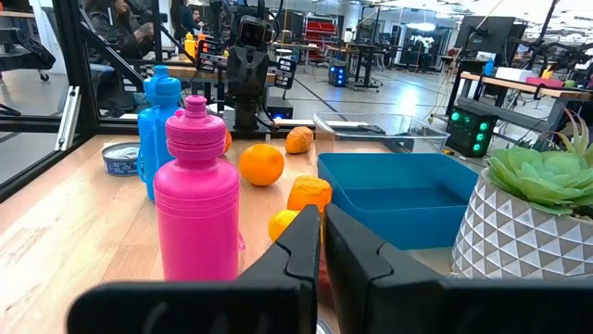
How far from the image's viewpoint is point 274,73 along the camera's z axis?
0.648 m

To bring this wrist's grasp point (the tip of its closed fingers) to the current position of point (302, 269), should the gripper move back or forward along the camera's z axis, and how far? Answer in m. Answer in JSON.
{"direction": "back", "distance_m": 0.047}

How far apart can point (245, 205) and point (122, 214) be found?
6.72 inches

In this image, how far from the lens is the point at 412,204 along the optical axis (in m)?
0.519

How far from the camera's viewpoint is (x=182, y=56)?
84.68 inches

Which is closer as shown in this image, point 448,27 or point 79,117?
point 79,117

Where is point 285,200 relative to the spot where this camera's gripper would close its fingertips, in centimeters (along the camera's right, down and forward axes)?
(-2.5, 4.0, 38.2)

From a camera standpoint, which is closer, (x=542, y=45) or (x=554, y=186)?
(x=554, y=186)

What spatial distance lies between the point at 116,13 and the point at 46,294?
203.8 centimetres

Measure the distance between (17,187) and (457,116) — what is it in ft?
12.568

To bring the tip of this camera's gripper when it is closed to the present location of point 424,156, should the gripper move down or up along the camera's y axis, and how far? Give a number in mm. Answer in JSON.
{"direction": "up", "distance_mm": 35}

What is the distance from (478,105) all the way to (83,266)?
384.8 centimetres

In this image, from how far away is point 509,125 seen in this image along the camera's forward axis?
3305mm

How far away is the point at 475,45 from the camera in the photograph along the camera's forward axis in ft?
11.941

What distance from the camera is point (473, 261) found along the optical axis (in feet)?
1.070

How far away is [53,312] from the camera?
273mm

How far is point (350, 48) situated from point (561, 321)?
5871mm

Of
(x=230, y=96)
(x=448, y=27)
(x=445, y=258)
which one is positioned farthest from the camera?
(x=448, y=27)

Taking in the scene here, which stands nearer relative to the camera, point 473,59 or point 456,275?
point 456,275

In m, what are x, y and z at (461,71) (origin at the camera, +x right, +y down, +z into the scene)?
(2.027, -1.127, 3.630)

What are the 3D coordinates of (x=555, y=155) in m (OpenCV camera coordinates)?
(0.261, -0.009, 0.298)

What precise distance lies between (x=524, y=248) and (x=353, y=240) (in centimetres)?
29.2

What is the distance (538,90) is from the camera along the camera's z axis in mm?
2734

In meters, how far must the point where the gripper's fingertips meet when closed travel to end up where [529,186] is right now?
0.261

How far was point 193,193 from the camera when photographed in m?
0.240

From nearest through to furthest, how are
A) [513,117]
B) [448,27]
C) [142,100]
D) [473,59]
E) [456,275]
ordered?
[456,275] → [142,100] → [513,117] → [473,59] → [448,27]

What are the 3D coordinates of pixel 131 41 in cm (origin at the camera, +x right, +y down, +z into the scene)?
(-103.8, -78.3, 189.5)
